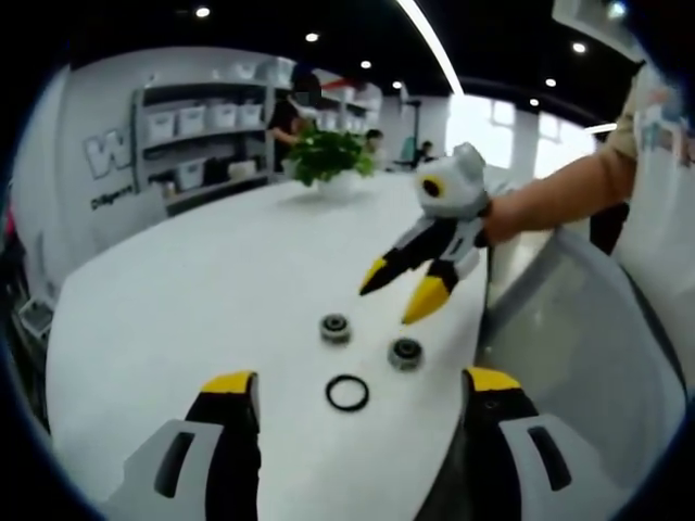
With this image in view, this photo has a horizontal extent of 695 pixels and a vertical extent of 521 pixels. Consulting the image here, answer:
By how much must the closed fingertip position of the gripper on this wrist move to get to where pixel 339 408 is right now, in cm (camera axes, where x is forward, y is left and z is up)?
(8.6, 2.0, -8.4)

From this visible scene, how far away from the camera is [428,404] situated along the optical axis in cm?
20.6

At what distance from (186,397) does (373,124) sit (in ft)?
15.76

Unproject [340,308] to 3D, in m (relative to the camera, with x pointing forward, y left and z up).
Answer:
(0.343, 0.022, -0.062)

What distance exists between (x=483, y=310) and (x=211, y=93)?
111.13 inches

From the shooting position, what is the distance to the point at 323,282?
1.320 feet

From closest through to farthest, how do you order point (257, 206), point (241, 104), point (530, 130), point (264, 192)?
point (257, 206) → point (264, 192) → point (241, 104) → point (530, 130)

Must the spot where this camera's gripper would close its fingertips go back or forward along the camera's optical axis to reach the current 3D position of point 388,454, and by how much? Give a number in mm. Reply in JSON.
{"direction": "forward", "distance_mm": 44}

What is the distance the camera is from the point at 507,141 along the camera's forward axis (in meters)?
3.58

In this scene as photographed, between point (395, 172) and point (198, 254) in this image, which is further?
point (395, 172)

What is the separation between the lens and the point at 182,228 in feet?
2.20

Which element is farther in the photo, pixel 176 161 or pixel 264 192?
pixel 176 161

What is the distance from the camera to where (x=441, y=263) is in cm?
20.5

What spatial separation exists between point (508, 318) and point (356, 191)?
35.87 inches

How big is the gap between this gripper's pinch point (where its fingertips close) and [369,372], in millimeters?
145

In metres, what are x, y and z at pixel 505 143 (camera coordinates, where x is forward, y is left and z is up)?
(3.625, -3.184, 2.623)

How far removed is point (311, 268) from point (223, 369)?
25.6 cm

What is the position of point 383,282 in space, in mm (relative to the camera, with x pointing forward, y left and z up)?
(259, -32, -17)

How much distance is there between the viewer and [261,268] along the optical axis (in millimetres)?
438

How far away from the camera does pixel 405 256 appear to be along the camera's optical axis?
0.26m

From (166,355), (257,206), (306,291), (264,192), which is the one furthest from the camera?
(264,192)

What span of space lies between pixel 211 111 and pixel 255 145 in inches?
42.19

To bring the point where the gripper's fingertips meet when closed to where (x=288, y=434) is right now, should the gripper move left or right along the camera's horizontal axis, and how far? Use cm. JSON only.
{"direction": "left", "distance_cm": 6.8}

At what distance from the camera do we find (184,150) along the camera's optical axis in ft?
5.74

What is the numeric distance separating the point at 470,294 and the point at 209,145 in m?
2.86

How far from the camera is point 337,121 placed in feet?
10.18

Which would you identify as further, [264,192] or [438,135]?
[438,135]
